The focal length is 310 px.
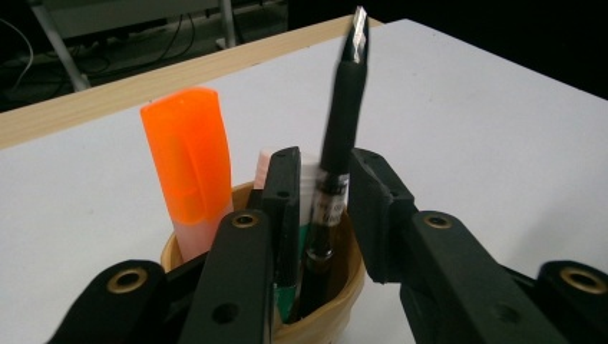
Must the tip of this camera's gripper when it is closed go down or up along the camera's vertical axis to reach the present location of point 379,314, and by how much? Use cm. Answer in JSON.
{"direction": "down", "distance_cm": 7.3}

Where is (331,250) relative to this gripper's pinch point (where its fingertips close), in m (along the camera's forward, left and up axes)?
(0.001, -0.001, -0.021)

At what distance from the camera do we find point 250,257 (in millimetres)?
63

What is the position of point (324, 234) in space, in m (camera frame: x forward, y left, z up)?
(0.109, -0.007, -0.022)

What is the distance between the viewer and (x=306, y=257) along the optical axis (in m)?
0.113

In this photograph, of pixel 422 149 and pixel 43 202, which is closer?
pixel 43 202

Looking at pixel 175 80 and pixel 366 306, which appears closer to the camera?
pixel 366 306

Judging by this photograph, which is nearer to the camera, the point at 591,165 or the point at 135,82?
the point at 591,165

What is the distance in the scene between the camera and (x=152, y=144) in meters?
0.088

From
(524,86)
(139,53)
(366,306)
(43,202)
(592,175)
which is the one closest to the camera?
(366,306)

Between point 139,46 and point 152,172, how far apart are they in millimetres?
1815

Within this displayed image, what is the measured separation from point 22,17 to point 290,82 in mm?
1745

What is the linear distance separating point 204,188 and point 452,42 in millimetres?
436

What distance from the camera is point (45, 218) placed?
21.2cm

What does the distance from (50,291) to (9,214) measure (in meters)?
0.079

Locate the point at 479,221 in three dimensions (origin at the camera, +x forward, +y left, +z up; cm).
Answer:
(22.1, -12.6, -3.5)

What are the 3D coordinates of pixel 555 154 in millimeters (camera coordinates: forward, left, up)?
(273, -223, 16)

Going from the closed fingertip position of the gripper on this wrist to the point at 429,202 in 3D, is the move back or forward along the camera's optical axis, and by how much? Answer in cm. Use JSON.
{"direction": "forward", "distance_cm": 11.7}

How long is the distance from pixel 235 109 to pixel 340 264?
219 mm

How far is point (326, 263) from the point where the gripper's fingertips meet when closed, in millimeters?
26

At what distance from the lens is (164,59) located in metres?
1.624

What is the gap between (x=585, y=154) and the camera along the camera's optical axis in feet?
0.901

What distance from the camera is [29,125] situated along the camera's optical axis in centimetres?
31.2

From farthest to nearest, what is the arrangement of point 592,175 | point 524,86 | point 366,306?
point 524,86
point 592,175
point 366,306

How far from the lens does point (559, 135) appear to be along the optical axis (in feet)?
0.958

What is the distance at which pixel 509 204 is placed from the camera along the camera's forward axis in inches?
9.18
